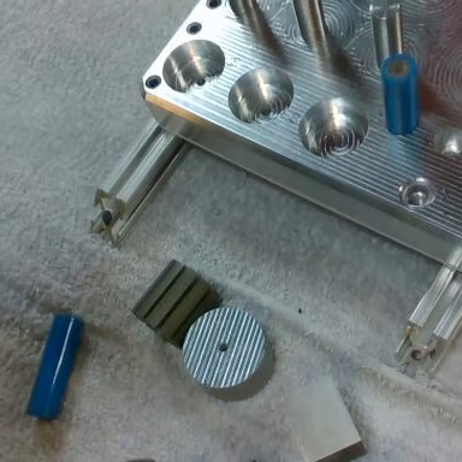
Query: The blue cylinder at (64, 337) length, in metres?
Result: 0.065 m.
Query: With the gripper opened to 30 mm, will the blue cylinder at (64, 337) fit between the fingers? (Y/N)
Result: Y.
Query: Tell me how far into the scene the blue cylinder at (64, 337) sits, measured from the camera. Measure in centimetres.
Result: 45.8 cm.
